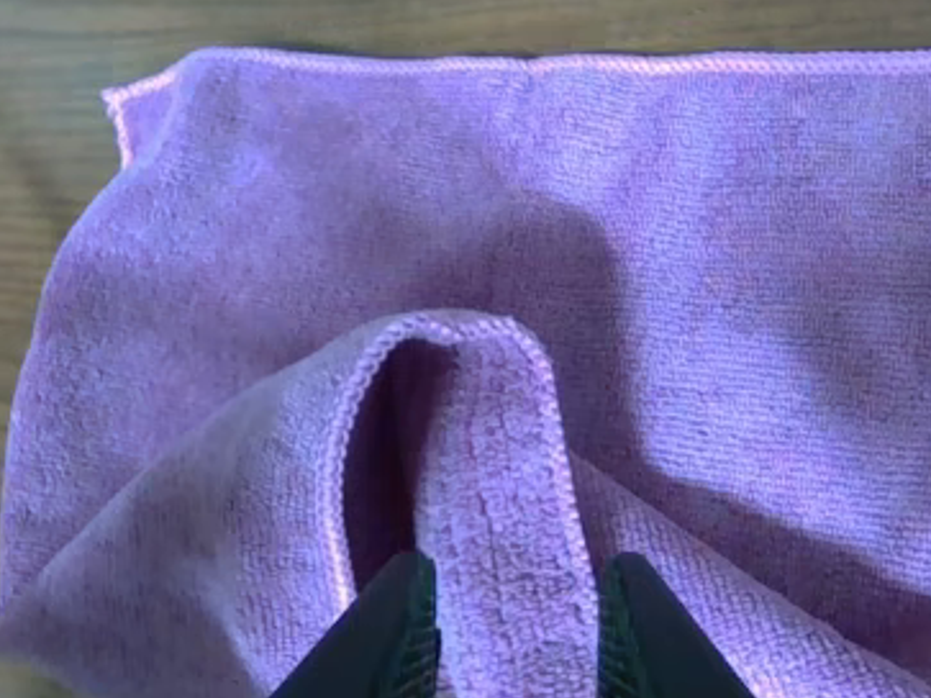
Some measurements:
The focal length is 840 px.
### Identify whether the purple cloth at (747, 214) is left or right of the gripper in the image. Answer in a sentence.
In the photo, the purple cloth is found to the right of the gripper.

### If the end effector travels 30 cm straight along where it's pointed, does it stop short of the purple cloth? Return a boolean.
False

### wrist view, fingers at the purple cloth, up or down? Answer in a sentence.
Going by the hand-eye camera, the hand must shift toward the purple cloth up.

